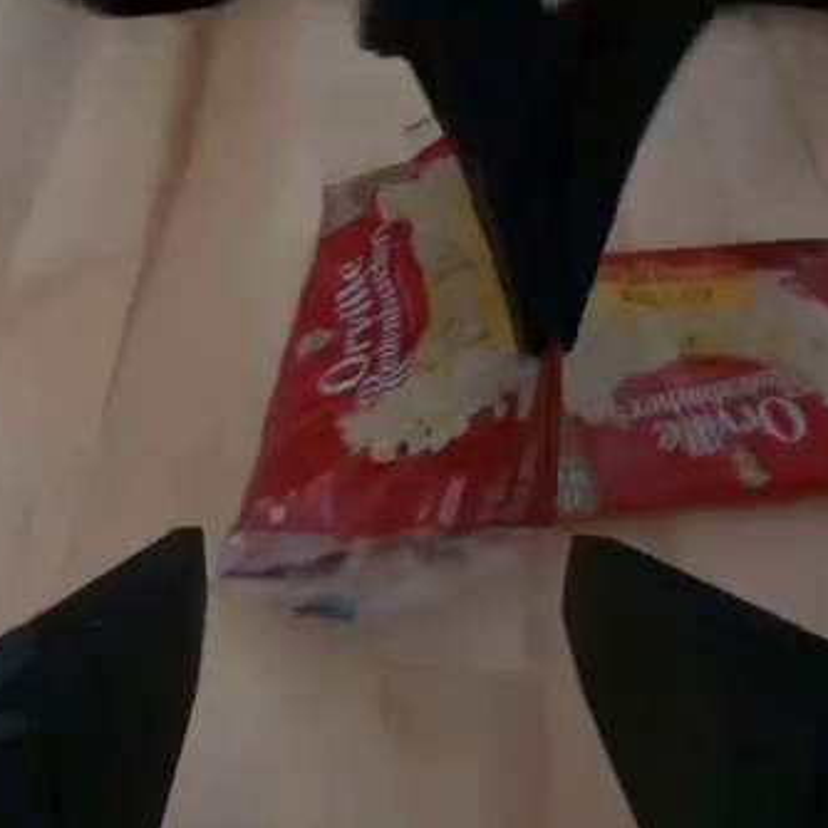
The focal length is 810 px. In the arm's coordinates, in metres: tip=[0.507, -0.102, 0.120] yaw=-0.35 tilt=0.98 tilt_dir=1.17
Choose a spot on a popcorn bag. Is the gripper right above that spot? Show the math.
Popcorn bag: pixel (742, 390)
Spot straight below the gripper: (324, 800)
Error right in the image ≈ 0.141 m
Error up in the image ≈ 0.125 m
Image right, in the arm's axes = (cos(yaw), sin(yaw)) = (cos(-0.35), sin(-0.35)) = (0.939, -0.343)
Image up, in the arm's axes = (-sin(yaw), cos(yaw)) = (0.343, 0.939)
Move = error right × image right + error up × image up = 0.141 × (0.939, -0.343) + 0.125 × (0.343, 0.939) = (0.175, 0.069) m
Target = tip + move = (0.507, -0.102) + (0.175, 0.069) = (0.682, -0.033) m
Distance to move = √(0.175² + 0.069²) = 0.188 m
Lined up (within 0.02 m)? 0.188 ≥ 0.02, so no
